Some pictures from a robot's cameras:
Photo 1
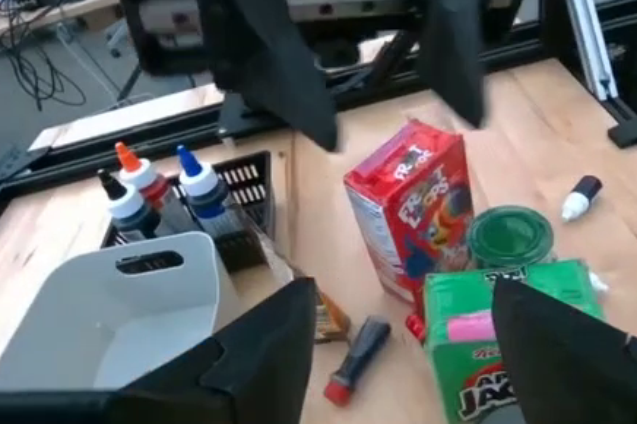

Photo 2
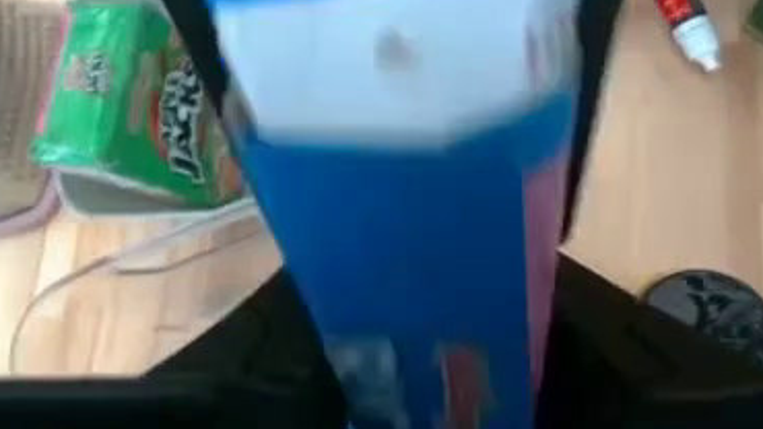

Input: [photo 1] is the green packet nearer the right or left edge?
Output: right
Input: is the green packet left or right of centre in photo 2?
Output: left
